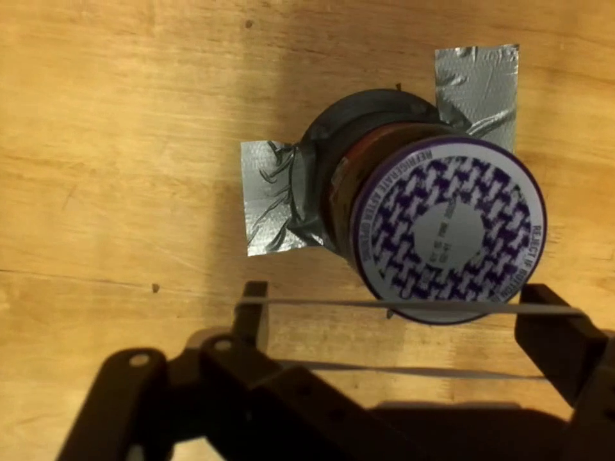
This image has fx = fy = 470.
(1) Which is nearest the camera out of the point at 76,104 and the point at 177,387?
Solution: the point at 177,387
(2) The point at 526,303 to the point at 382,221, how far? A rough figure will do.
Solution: 56mm
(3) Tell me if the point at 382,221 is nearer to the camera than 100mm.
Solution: no
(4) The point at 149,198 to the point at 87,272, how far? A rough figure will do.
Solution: 63mm
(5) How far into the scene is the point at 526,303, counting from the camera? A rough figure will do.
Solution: 155mm
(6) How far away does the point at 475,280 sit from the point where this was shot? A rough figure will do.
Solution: 181mm
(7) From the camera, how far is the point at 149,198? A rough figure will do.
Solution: 284mm
